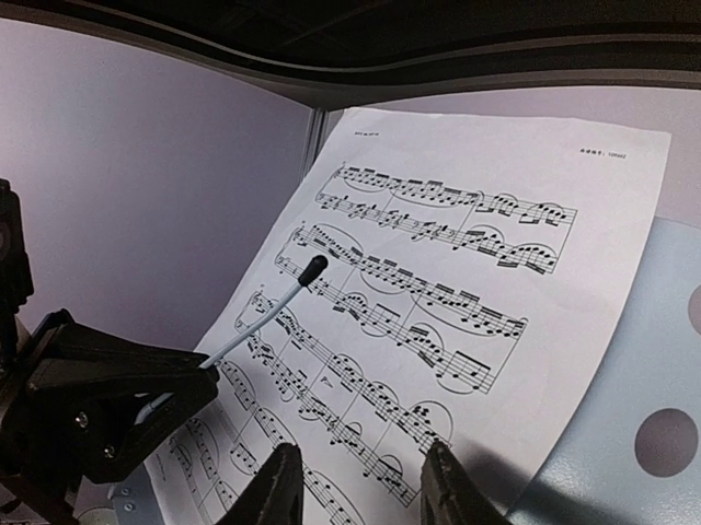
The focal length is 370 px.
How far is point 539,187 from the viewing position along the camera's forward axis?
0.452 ft

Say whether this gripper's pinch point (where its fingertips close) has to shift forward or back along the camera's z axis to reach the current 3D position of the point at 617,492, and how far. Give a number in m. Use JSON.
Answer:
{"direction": "back", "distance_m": 0.017}

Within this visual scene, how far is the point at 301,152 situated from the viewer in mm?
824

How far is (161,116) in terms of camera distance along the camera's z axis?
0.583 meters

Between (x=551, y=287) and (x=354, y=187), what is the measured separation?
0.132m

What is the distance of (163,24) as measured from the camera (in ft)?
6.931

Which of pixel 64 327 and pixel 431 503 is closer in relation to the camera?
pixel 431 503

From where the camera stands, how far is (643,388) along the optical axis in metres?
0.086

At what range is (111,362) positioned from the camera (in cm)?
12.7

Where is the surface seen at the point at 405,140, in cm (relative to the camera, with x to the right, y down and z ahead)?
(2.9, -6.9, 20.7)

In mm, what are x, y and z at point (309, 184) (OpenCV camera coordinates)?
(-31, -51, 247)

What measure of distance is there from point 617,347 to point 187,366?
16.0cm

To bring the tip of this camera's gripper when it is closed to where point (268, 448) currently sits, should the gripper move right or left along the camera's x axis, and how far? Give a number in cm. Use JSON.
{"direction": "left", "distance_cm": 4.3}

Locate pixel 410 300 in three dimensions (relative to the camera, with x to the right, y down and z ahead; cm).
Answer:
(2.3, 1.7, 15.6)

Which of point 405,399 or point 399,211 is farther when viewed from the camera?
point 399,211

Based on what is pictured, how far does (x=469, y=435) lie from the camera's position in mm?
109

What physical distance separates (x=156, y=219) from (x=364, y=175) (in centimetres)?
55.1

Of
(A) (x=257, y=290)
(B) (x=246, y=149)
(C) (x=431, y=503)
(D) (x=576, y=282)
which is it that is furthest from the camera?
(B) (x=246, y=149)

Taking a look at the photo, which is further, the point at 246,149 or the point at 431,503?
the point at 246,149

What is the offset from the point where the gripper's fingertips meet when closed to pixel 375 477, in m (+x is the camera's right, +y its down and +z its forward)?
(0.005, 0.026, 0.030)

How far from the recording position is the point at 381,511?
111mm

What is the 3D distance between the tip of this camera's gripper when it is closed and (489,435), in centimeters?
4.3

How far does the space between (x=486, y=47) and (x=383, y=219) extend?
89.80 inches

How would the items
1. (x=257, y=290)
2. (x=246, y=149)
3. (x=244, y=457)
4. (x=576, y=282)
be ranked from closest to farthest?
(x=576, y=282) < (x=244, y=457) < (x=257, y=290) < (x=246, y=149)

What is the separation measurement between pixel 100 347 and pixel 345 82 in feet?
9.745

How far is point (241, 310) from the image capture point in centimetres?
22.9

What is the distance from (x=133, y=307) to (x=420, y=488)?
66.7cm
